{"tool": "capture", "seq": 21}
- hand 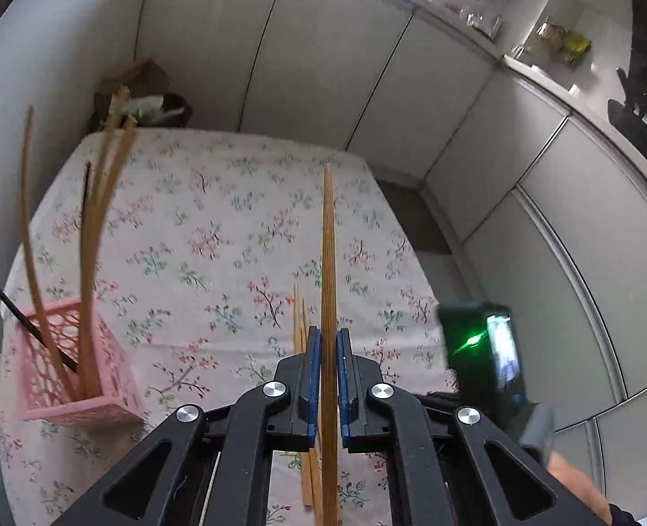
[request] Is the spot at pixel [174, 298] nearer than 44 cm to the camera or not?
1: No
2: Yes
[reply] 2
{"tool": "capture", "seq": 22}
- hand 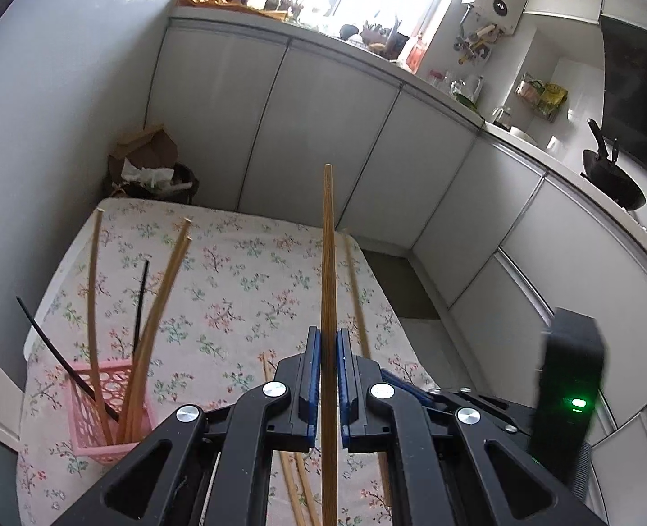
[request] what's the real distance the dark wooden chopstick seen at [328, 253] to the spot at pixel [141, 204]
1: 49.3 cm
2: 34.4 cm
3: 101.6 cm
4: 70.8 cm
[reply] 1
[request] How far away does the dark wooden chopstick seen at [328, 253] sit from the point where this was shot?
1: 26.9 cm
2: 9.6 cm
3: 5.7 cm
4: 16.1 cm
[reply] 4
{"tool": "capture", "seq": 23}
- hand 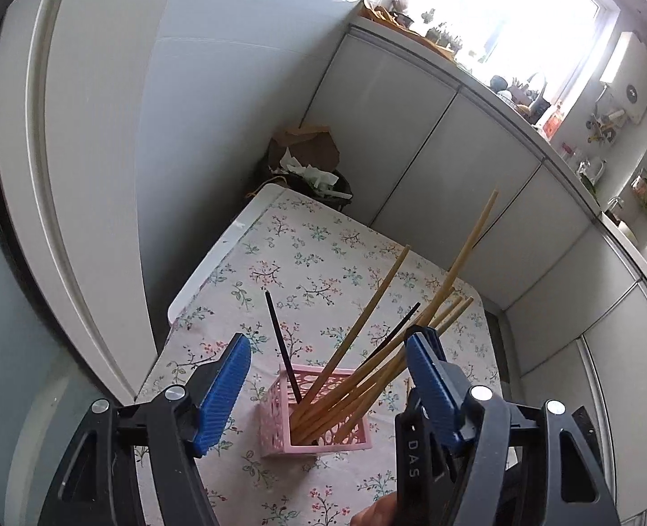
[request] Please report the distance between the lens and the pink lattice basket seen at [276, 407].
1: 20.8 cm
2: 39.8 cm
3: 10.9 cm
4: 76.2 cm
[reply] 1
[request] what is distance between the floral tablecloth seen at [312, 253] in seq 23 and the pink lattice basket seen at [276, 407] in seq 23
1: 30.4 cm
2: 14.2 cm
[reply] 1
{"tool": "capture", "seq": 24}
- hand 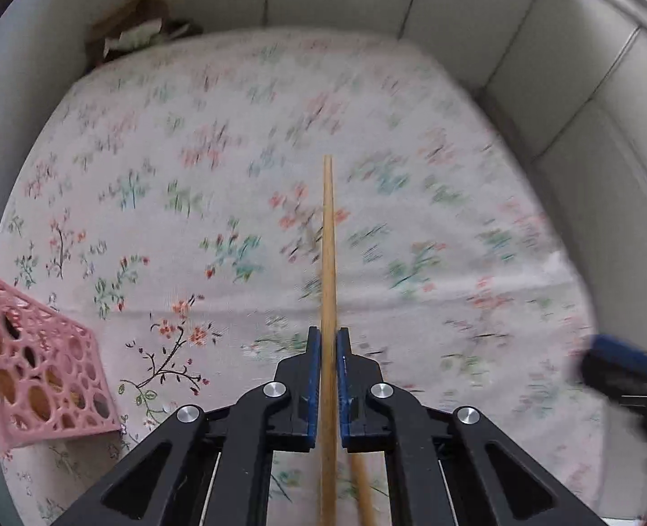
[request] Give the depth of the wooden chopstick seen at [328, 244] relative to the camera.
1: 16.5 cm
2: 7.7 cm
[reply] 1
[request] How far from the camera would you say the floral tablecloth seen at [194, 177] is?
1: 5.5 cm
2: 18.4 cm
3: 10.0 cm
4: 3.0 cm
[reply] 2
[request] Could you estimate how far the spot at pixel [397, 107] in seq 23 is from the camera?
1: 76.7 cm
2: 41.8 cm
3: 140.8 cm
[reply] 1
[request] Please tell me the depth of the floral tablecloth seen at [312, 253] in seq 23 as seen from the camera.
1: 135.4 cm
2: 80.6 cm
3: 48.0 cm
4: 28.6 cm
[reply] 3
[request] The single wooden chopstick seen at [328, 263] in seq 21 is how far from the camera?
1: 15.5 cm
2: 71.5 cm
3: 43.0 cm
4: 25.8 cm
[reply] 1
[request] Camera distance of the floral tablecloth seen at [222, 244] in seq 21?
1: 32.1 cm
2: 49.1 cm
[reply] 1
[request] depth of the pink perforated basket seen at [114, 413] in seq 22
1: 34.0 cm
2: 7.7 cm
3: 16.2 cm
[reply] 3
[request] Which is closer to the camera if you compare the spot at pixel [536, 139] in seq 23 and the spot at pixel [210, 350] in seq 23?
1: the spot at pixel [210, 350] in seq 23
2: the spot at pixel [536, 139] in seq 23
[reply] 1
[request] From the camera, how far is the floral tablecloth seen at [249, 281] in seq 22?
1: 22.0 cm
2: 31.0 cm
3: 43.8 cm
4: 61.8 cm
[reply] 3
